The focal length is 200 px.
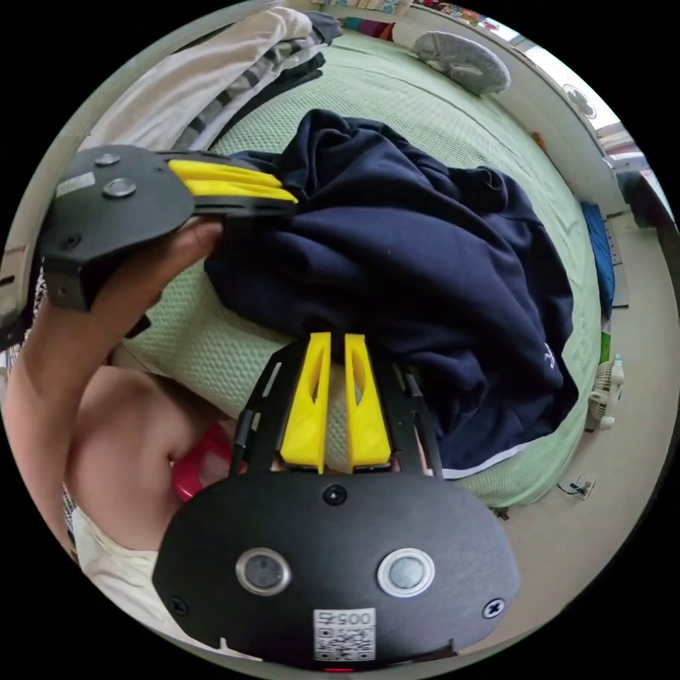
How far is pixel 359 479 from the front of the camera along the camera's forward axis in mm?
48

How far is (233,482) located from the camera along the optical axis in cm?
4.5
